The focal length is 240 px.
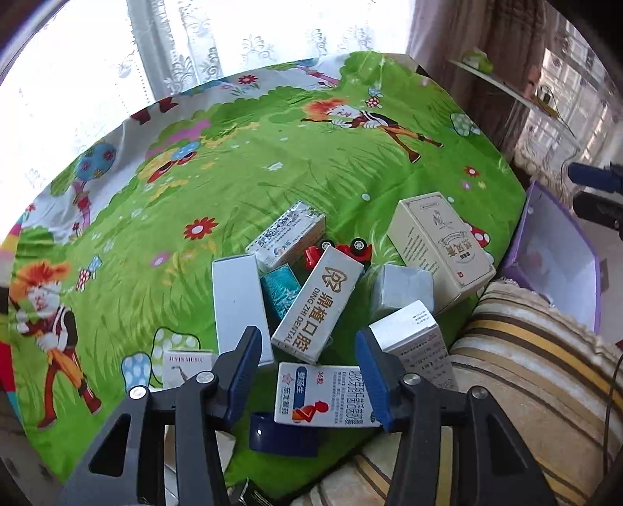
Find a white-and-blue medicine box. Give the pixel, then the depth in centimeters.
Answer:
(325, 394), 13.2 centimeters

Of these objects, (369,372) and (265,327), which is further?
(265,327)

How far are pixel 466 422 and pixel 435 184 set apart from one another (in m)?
0.30

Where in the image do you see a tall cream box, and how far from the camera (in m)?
[440, 249], 0.168 m

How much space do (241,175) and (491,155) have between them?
0.45 meters

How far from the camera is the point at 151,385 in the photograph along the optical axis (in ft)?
0.54

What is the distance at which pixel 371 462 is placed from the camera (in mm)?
124

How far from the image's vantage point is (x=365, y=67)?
38.4cm

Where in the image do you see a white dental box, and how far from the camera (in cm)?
[317,301], 15.3 cm

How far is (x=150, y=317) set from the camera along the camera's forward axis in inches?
7.74

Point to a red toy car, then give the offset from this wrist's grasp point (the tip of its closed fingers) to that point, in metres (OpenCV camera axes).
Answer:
(343,249), offset (0.028, -0.050, 0.056)

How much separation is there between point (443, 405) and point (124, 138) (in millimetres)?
584

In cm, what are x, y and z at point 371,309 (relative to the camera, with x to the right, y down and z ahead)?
(5.2, 3.3, 18.9)

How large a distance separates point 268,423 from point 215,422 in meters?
0.09

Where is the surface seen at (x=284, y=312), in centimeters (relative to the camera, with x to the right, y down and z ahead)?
(-1.6, 3.1, 16.7)

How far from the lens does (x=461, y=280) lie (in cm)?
15.4

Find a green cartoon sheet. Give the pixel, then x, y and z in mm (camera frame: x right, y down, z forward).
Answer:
[233, 187], at (-93, -103, 279)

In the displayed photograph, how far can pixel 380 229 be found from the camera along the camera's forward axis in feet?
0.78

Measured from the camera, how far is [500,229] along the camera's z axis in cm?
23.7

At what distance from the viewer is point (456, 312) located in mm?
193

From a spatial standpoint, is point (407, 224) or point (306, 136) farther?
point (306, 136)

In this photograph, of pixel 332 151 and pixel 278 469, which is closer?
pixel 278 469
